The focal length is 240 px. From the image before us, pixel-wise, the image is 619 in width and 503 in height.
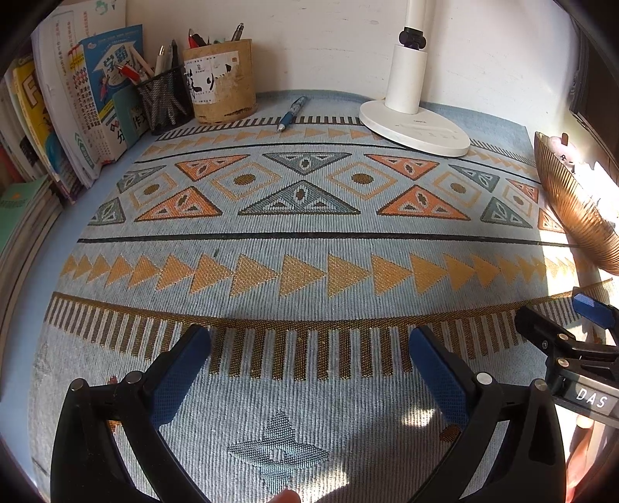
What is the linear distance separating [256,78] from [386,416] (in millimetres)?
439

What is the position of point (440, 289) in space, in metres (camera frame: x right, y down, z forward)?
(0.082, 0.019, 0.129)

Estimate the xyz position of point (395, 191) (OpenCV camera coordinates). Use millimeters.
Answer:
(74, -56, 183)

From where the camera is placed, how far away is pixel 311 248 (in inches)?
5.80

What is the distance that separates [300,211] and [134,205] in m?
0.162

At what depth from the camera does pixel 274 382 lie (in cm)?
10.0

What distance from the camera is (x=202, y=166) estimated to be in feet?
0.692

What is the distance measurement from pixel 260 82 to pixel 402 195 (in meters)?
0.309

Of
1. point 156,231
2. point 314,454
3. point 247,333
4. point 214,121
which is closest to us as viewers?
point 314,454

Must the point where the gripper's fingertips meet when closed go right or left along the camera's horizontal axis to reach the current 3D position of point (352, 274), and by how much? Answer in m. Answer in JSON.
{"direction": "right", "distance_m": 0.027}

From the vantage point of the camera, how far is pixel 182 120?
11.48 inches

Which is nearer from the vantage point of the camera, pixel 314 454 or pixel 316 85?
pixel 314 454

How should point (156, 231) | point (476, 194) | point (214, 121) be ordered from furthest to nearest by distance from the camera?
point (214, 121) → point (476, 194) → point (156, 231)

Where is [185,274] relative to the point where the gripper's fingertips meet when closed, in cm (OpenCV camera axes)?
(-7.6, -2.5, 0.5)

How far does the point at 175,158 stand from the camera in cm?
22.8

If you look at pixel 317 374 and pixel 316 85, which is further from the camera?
pixel 316 85

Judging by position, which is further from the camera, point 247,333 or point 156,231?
point 156,231

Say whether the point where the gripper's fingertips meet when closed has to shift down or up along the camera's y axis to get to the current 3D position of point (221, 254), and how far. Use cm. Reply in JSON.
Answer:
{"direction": "up", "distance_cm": 3.7}

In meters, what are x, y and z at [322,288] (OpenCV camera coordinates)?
(0.009, 0.016, 0.131)

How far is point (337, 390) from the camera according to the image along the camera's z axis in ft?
0.322

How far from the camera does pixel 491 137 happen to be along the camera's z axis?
29.4 centimetres

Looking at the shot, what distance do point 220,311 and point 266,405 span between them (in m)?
0.056

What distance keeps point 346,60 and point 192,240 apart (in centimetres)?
35.1

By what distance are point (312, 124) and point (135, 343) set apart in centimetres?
28.9

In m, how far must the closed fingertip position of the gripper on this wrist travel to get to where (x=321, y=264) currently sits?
0.034

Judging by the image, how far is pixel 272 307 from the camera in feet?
0.407

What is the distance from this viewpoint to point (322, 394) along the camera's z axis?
0.319 feet
